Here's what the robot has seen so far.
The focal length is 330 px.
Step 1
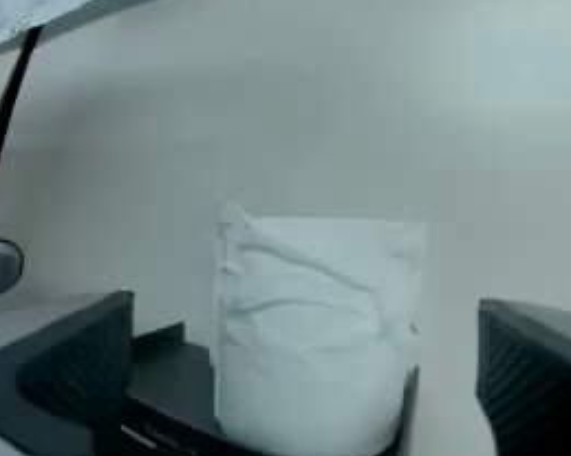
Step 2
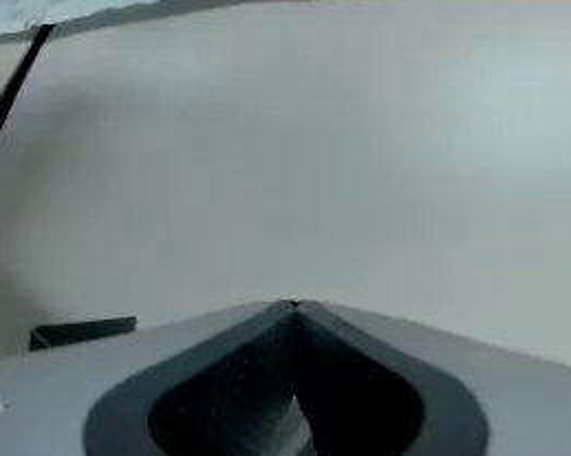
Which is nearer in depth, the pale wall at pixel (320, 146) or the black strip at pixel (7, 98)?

Looks like the pale wall.

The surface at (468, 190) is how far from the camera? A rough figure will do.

Around 21 centimeters.

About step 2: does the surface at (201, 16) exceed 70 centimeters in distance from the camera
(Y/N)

N

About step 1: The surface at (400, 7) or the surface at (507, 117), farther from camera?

The surface at (400, 7) is the farther one.

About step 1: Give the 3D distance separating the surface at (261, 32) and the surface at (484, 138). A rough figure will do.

Somewhere around 20 centimeters.

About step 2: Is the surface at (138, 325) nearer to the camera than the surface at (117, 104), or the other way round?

Pretty sure it's the surface at (138, 325).

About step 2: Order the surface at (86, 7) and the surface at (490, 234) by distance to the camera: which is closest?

Should be the surface at (490, 234).

